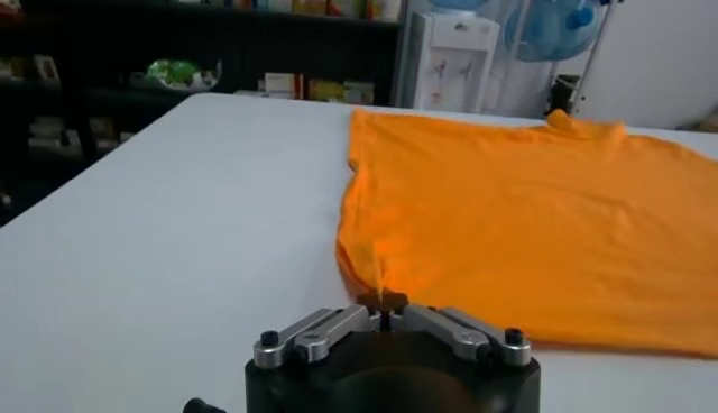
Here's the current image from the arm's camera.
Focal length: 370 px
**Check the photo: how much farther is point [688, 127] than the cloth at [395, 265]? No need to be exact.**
About 1670 millimetres

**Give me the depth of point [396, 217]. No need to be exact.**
About 353 millimetres

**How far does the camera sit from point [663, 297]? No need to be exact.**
About 284 millimetres

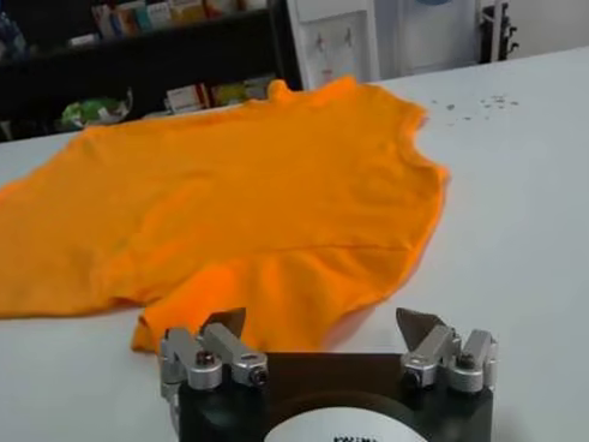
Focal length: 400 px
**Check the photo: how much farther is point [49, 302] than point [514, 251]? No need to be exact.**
About 55 millimetres

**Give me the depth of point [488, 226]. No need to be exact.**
About 290 millimetres

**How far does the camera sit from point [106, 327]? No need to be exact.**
About 285 millimetres

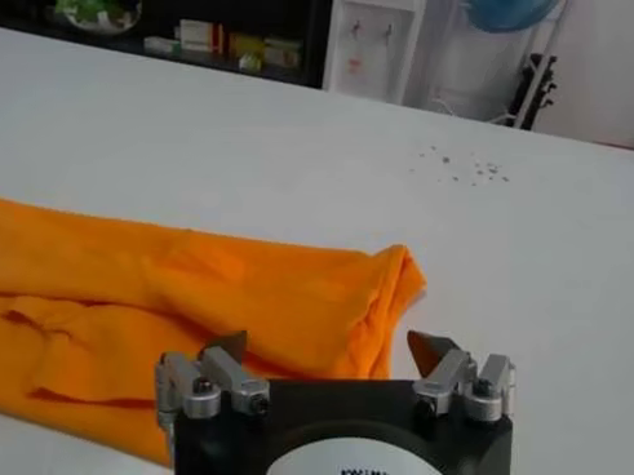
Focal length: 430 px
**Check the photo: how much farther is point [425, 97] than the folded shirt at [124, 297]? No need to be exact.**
About 1556 millimetres

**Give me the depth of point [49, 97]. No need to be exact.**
About 529 millimetres

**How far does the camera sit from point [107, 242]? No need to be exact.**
About 330 millimetres

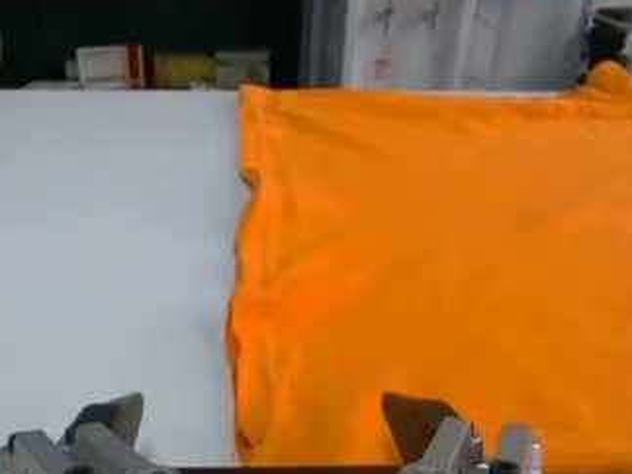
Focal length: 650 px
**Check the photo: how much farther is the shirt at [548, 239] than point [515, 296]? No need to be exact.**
About 53 millimetres

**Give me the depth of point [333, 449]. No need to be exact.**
About 230 millimetres

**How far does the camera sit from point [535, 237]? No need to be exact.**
About 385 millimetres

